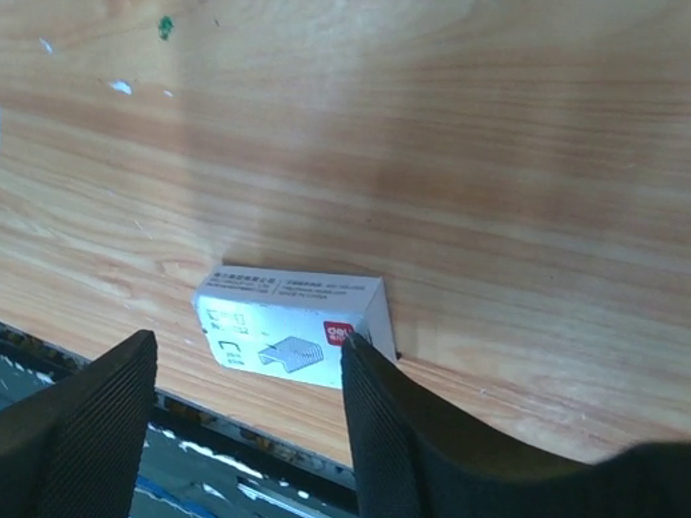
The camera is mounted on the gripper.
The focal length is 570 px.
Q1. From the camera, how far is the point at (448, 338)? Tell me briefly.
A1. The camera is separated from the point at (448, 338) by 0.159 m.

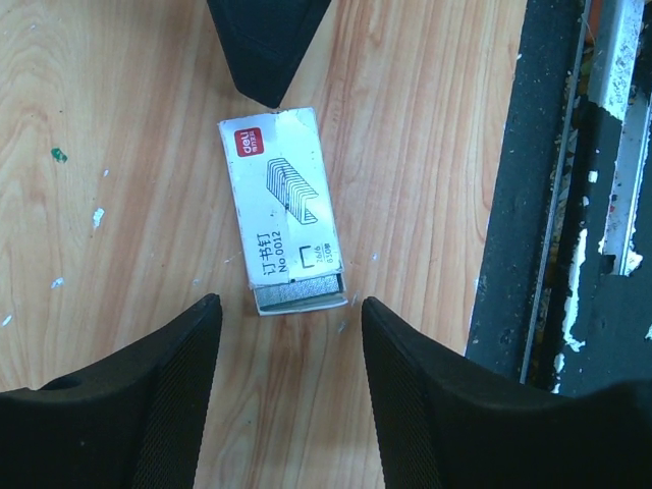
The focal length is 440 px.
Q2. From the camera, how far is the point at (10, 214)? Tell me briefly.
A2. The camera is separated from the point at (10, 214) by 0.142 m.

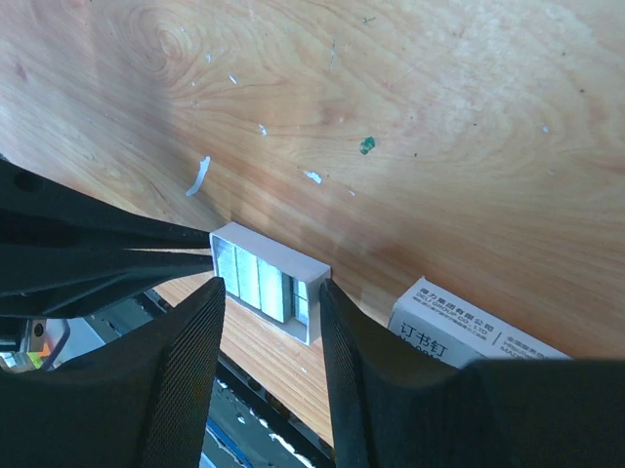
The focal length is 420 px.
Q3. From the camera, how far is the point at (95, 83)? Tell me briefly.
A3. The camera is separated from the point at (95, 83) by 0.221 m.

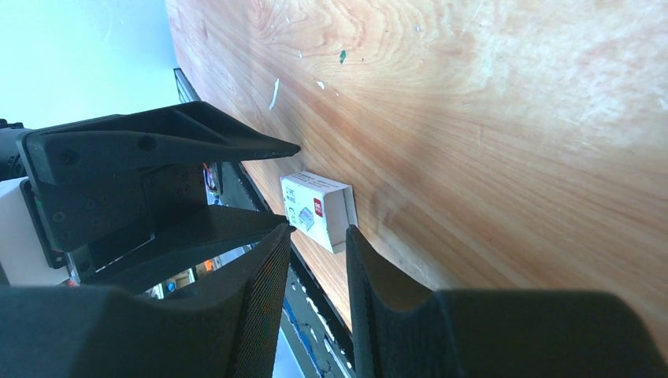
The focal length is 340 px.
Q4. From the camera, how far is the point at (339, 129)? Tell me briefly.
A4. The camera is separated from the point at (339, 129) by 0.160 m.

